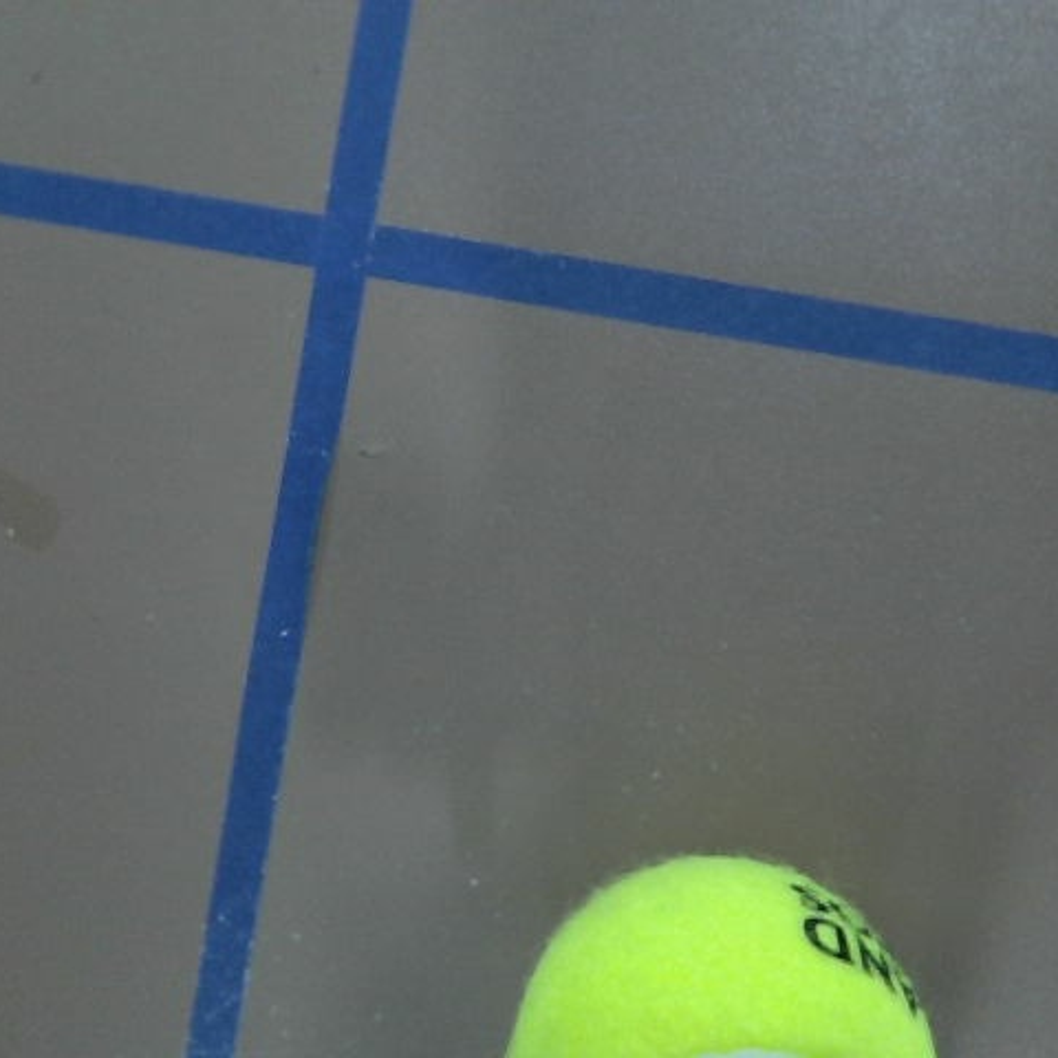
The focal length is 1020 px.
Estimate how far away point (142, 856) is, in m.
0.204
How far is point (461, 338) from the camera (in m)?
0.194
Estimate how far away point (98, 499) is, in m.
0.201
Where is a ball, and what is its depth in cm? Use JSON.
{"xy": [704, 957], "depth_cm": 14.6}
